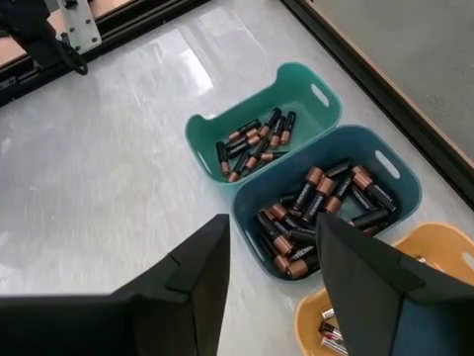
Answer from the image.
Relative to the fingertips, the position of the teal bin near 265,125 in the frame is higher.
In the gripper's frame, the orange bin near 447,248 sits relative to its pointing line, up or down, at 9.4 cm down.
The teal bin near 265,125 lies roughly 28.8 cm from the fingertips.
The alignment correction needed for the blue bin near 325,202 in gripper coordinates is 7.0 cm right and 8.1 cm down.
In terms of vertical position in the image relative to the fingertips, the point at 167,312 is further down.
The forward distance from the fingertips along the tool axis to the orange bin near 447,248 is 13.0 cm.
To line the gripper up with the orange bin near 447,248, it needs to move 15.8 cm right.
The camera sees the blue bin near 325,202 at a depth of 31.9 cm.
